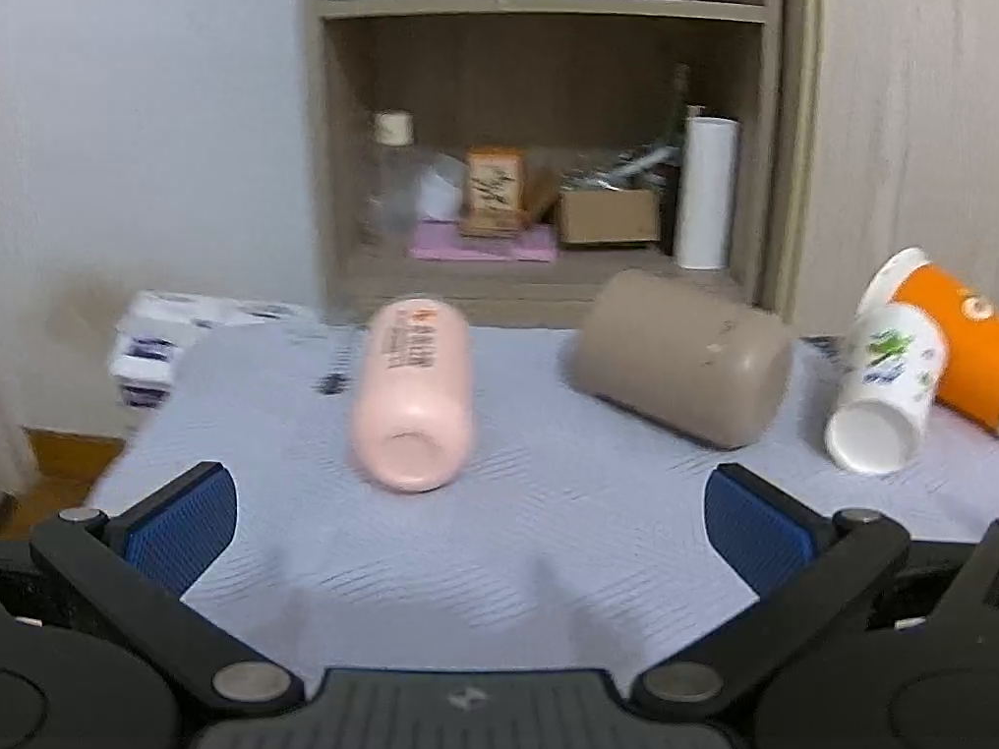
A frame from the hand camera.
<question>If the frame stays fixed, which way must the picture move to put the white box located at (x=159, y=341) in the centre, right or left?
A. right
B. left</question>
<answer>A.</answer>
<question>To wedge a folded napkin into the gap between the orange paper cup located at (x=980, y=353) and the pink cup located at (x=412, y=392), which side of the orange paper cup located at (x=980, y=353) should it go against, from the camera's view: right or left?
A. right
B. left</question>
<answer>B.</answer>
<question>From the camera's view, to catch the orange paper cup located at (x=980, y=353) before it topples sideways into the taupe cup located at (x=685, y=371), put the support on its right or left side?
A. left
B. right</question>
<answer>A.</answer>
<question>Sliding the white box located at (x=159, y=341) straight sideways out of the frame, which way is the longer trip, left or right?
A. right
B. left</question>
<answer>A.</answer>
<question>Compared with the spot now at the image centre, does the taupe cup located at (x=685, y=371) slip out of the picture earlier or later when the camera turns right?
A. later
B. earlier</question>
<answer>A.</answer>
